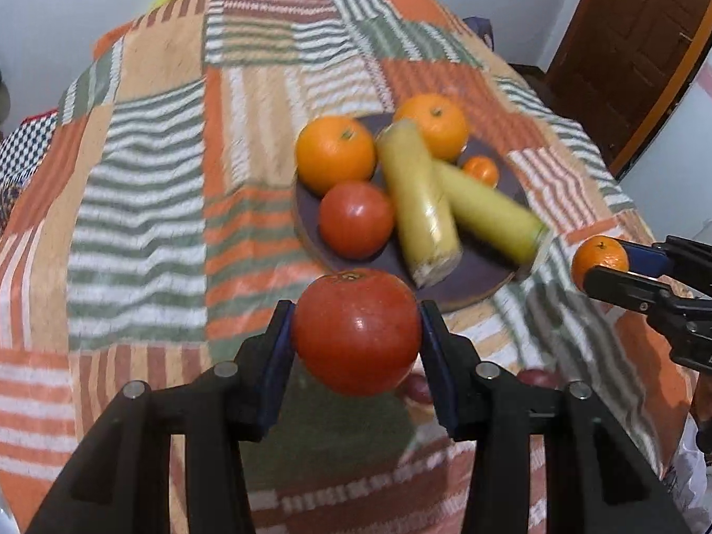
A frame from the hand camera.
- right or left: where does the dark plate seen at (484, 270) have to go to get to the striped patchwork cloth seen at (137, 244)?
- Left
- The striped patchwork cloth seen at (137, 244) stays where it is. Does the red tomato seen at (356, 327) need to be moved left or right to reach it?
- Left
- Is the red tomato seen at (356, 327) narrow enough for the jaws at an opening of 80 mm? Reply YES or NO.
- YES
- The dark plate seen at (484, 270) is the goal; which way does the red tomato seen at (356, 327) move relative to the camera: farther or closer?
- Farther
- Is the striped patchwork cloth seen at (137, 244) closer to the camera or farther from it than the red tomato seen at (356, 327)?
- Farther
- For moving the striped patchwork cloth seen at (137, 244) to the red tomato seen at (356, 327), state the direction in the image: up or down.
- Down
